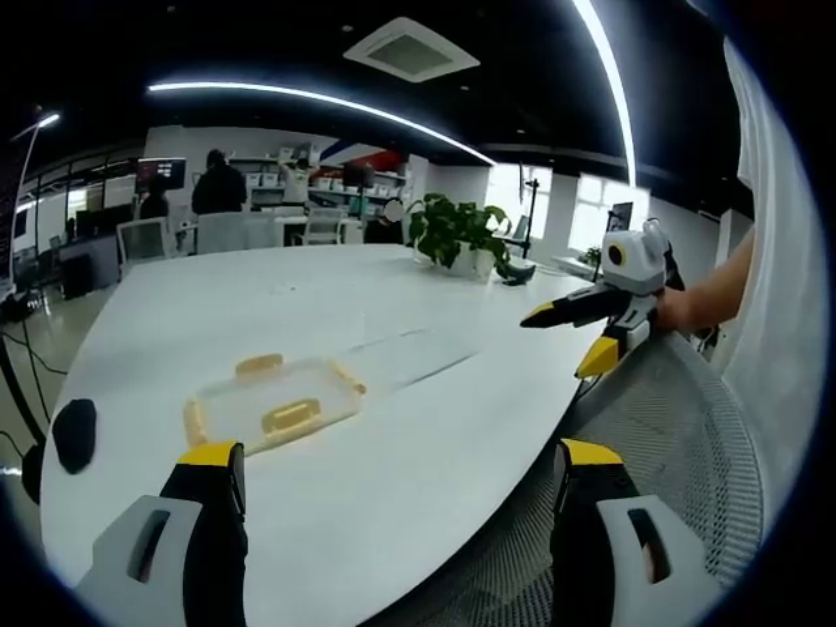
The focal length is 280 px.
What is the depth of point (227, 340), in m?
0.357
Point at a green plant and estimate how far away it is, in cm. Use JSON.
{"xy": [446, 225], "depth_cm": 86.9}
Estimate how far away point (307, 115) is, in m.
3.947
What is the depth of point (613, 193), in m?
3.975
